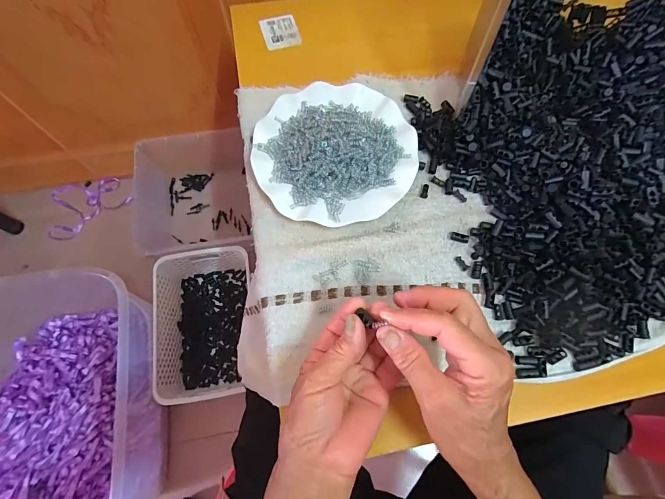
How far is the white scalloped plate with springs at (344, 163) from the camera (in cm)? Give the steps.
Edges: (249, 157), (418, 157)
Real span ~ 19.3 cm
Span in the image = 418 - 249 = 169 px
Focal length ~ 340 px
Depth = focal length * real span / span in the image = 340 * 19.3 / 169 = 38.8 cm
